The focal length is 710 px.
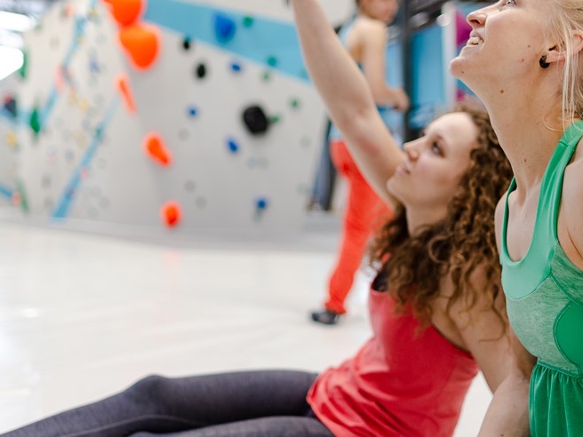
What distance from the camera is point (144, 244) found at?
5803mm

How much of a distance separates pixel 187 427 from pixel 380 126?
27.0 inches

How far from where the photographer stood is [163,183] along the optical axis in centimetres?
629

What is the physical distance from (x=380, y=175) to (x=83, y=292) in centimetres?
253

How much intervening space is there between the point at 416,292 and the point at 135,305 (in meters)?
2.27

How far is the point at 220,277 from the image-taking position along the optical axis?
406cm

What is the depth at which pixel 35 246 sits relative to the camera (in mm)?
5874

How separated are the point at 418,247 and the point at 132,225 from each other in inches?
232

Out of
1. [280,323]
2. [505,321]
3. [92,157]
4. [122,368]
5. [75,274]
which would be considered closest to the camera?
[505,321]

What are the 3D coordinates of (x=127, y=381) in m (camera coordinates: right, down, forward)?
(-0.49, 0.48, 2.14)

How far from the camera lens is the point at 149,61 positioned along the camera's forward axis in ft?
19.7

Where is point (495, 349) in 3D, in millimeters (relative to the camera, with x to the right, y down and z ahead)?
(309, 197, 1086)

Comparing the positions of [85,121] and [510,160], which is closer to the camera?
[510,160]

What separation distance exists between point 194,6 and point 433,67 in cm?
599

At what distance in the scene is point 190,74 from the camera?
588 cm

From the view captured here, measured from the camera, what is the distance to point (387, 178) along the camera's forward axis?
144cm

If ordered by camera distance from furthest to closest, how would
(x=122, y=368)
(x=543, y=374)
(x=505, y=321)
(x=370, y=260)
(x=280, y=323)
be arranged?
(x=280, y=323), (x=122, y=368), (x=370, y=260), (x=505, y=321), (x=543, y=374)

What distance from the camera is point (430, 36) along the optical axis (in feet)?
36.1

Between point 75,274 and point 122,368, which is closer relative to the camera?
point 122,368

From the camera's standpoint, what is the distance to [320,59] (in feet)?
4.81

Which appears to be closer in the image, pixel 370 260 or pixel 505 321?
pixel 505 321

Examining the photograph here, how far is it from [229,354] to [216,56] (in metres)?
3.83

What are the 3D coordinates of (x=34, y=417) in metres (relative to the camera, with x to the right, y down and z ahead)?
(-0.65, 0.50, 1.83)
